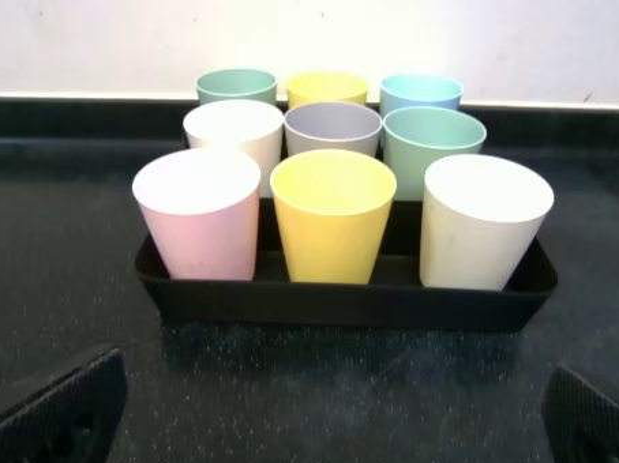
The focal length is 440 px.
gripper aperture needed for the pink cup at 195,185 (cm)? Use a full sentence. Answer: To fit around the pink cup at 195,185, the fingers should spread 6.5 centimetres.
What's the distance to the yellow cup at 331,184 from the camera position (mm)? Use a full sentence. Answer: The yellow cup at 331,184 lies at roughly 301 millimetres from the camera.
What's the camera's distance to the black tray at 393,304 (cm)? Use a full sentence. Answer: Looking through the camera, the black tray at 393,304 is about 26.7 centimetres away.
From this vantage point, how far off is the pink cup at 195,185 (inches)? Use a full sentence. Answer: In this image, the depth of the pink cup at 195,185 is roughly 11.1 inches.
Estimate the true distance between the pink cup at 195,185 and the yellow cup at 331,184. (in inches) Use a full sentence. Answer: The direct distance between the pink cup at 195,185 and the yellow cup at 331,184 works out to 3.5 inches.
